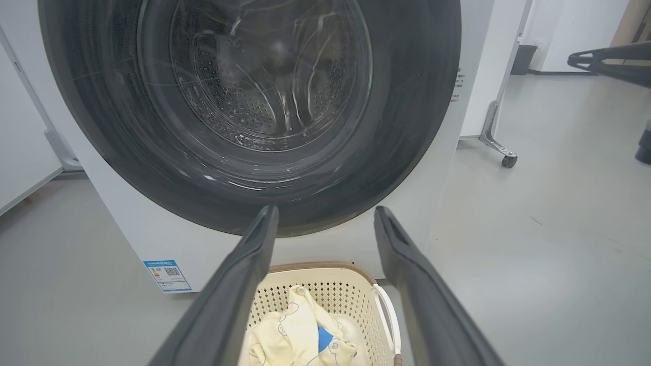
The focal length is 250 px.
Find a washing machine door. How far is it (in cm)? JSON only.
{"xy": [407, 127], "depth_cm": 32.5}
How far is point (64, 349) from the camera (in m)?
0.463
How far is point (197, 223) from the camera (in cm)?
39.7
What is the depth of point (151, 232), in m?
0.439
